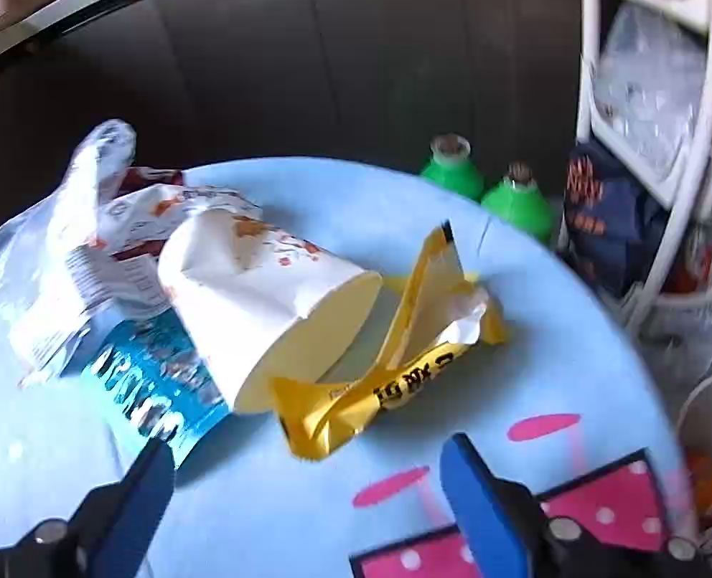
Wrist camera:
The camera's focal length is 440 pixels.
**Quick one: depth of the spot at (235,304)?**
Approximately 16.7 cm

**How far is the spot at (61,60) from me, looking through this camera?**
Approximately 72.9 cm

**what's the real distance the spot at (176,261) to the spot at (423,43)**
Approximately 84.0 cm

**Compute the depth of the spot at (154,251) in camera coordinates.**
Approximately 23.8 cm

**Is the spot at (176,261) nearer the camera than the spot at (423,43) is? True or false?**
True

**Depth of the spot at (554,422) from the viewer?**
Approximately 16.4 cm

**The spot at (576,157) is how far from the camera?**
Approximately 70.6 cm

